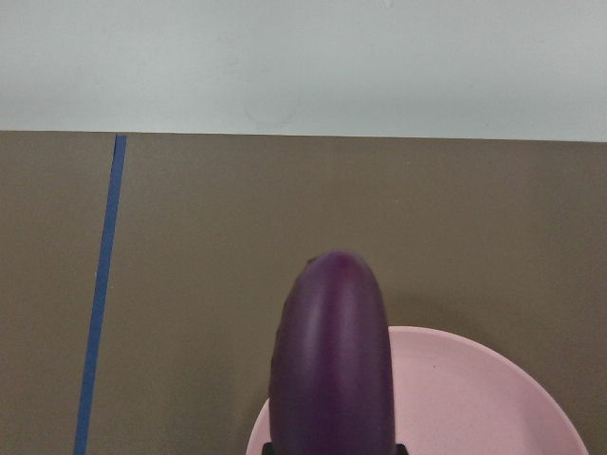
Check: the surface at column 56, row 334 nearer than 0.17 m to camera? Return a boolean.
false
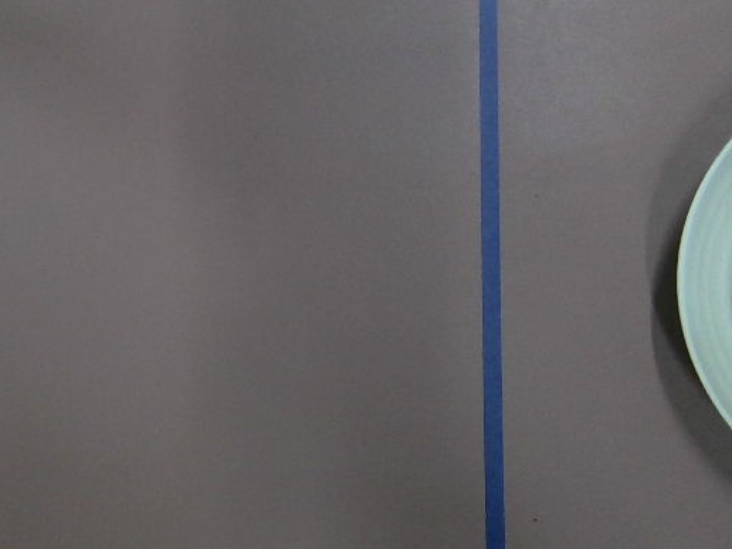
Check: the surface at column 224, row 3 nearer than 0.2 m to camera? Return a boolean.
false
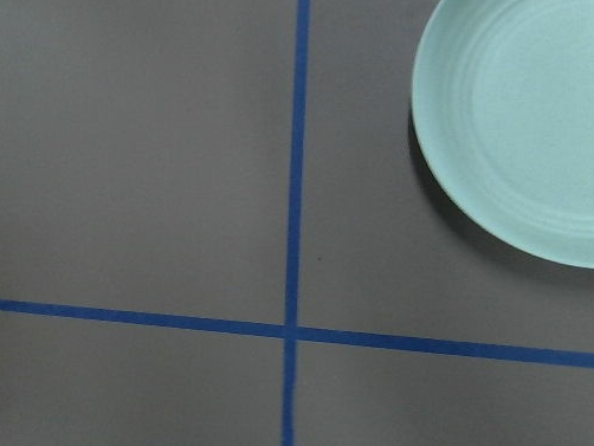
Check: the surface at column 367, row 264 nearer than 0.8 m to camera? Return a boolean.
true
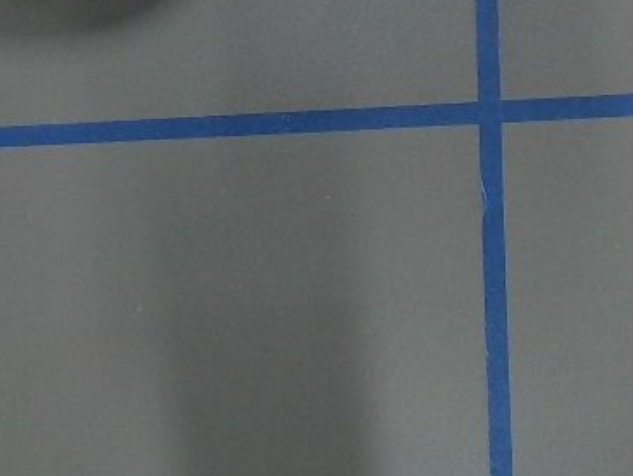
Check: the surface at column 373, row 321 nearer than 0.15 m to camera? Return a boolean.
false
